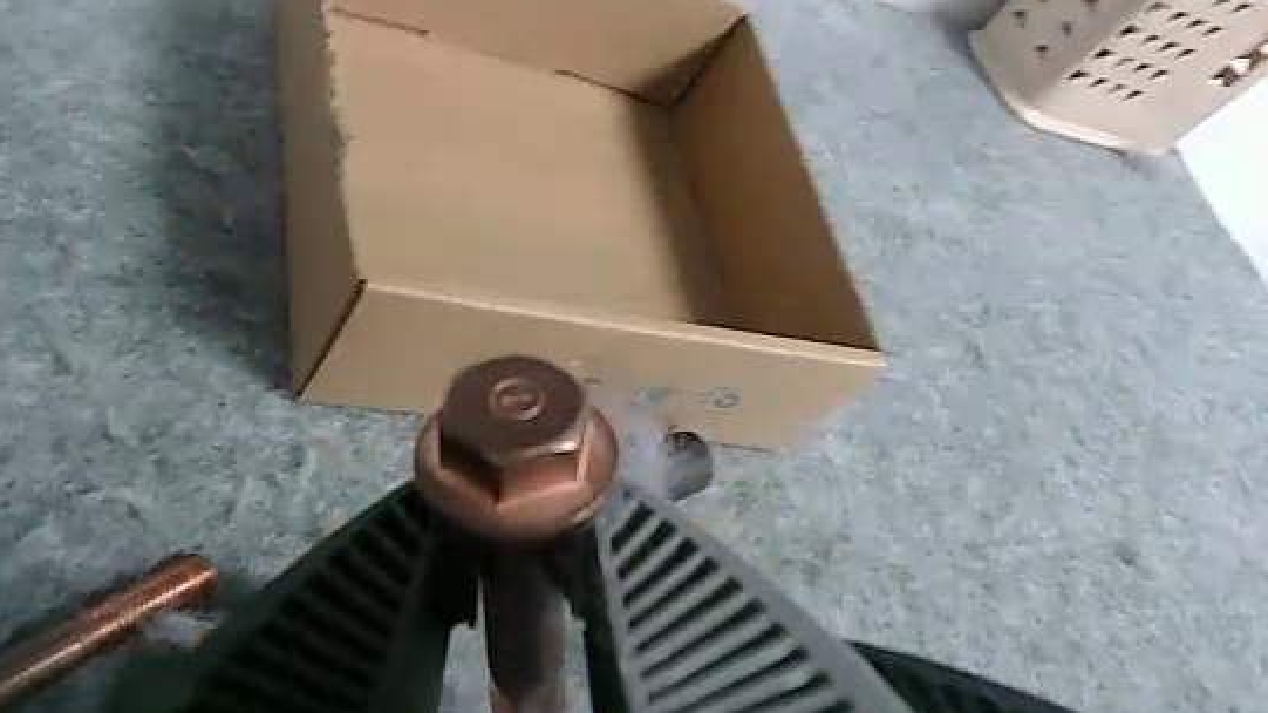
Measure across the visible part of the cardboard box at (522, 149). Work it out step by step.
Actual size ≈ 16.0 cm
Opposite edges: (285, 126), (810, 178)
Size in the image = sqrt((810 - 285)^2 + (178 - 126)^2) = 528 px
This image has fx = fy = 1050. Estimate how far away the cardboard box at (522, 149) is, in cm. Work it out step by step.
Depth = focal length * actual size / size in the image = 1050 * 16.0 / 528 = 31.8 cm
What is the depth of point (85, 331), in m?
0.237
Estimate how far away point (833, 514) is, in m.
0.319
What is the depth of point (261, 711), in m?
0.087
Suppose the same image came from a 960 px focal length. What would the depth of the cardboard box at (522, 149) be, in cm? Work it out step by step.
Depth = focal length * actual size / size in the image = 960 * 16.0 / 528 = 29.1 cm
